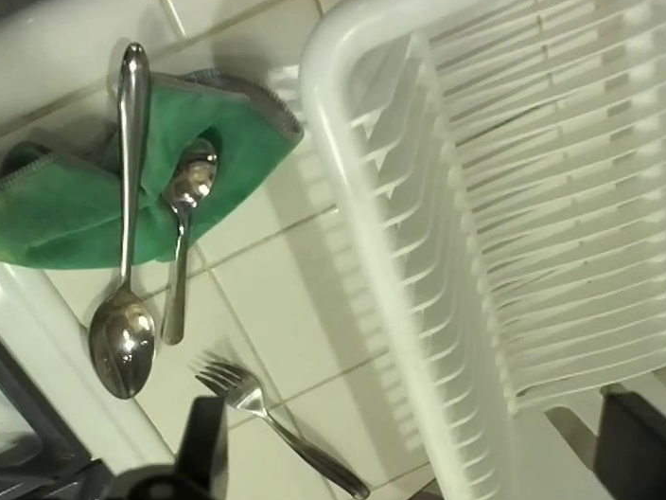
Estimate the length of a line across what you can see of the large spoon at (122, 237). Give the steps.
Real size ≈ 18.2 cm
Edges: (122, 61), (122, 398)
Size in pixels = 398 - 61 = 337 px
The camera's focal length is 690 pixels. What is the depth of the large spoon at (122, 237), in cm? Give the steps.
Distance from the camera = focal length × real size / size in pixels = 690 × 18.2 / 337 = 37.3 cm
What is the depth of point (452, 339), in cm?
33.7
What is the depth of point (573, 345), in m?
0.478
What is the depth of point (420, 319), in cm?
31.6
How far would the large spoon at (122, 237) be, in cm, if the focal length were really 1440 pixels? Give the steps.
Distance from the camera = focal length × real size / size in pixels = 1440 × 18.2 / 337 = 77.8 cm
